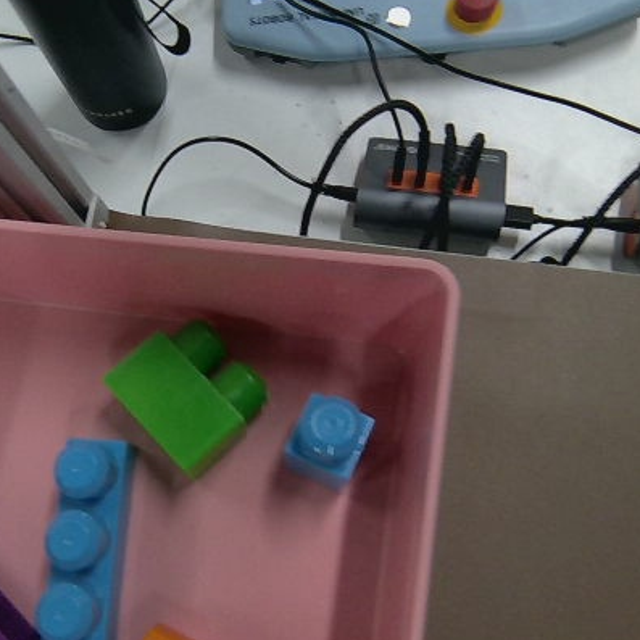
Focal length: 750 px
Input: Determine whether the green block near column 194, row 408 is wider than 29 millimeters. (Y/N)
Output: Y
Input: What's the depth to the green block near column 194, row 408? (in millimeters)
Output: 352 millimeters
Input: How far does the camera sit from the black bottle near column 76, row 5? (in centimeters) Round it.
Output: 42 centimeters
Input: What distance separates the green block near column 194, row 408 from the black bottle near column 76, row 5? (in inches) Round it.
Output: 10 inches
